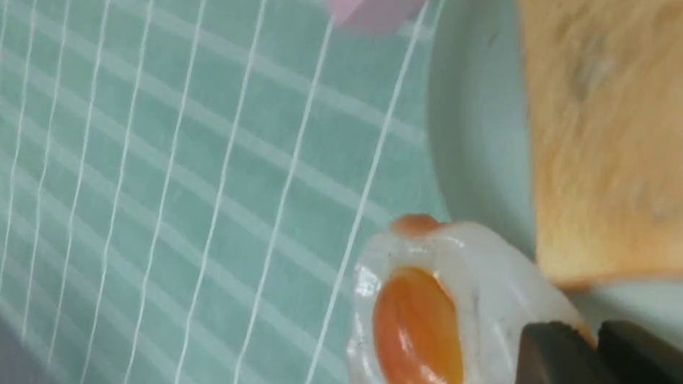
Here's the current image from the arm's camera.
[INFO] spatial distance the point at 33,177 to the point at 163,278 (centimetres): 19.4
[INFO] range the point at 249,195 to the point at 130,145 (centimetres): 12.5
[INFO] depth of the point at 33,177 (centimetres): 54.8
[INFO] depth of the point at 249,195 (centimetres): 37.4
[INFO] the point at 130,145 camera distance (centimetres): 45.0
[INFO] shallower of the point at 42,329 and the point at 163,278: point at 163,278
